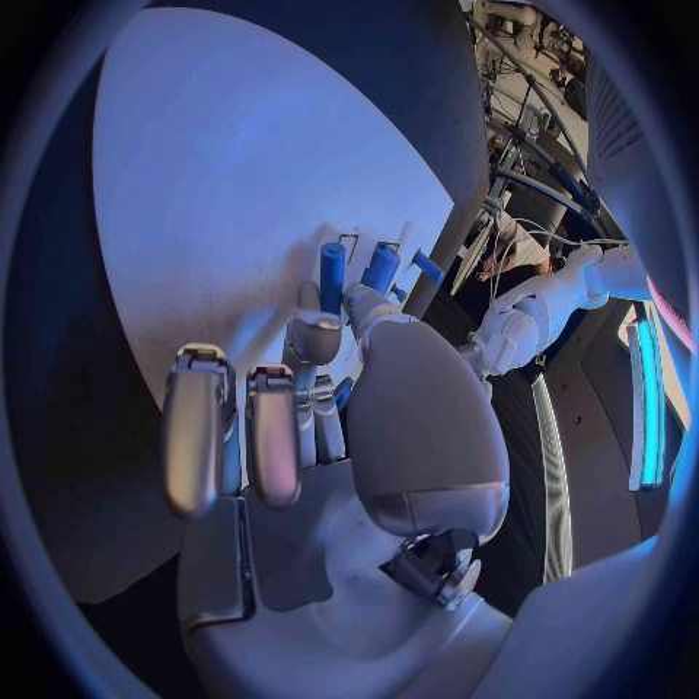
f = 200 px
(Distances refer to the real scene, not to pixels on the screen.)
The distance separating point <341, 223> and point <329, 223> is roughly 0.011 m.
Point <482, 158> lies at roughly 0.255 m from the camera.
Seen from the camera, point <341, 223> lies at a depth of 0.122 m.
